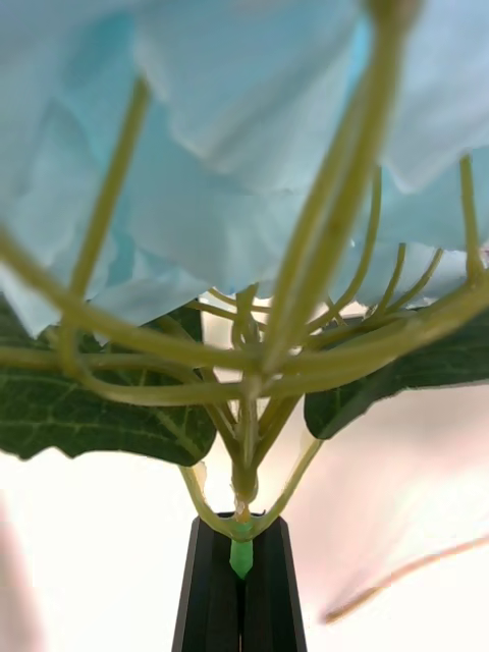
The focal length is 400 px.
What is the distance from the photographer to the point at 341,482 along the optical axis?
0.876 ft

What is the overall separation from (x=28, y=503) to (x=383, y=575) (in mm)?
238

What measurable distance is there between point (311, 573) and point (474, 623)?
0.129 meters

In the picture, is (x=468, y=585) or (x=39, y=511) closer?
(x=39, y=511)

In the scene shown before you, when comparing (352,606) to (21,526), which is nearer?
(21,526)

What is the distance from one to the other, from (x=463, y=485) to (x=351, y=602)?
0.111m

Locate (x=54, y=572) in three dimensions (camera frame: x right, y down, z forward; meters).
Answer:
(-0.115, 0.151, 0.242)

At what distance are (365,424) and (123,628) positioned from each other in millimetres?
201

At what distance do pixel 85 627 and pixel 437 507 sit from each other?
0.244 meters

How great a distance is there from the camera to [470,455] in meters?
0.279

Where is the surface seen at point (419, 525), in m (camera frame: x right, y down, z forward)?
(0.123, 0.138, 0.275)

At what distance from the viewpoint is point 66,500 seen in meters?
0.243

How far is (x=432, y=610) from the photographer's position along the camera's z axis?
0.908 feet

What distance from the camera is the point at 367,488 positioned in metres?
0.269

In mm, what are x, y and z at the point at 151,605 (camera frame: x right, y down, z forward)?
(-58, 178, 251)

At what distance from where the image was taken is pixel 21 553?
0.786 ft

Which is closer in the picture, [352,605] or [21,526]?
[21,526]

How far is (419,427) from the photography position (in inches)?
10.79

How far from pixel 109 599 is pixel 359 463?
7.13 inches

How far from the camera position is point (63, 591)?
243 mm

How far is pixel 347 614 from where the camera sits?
0.880 ft
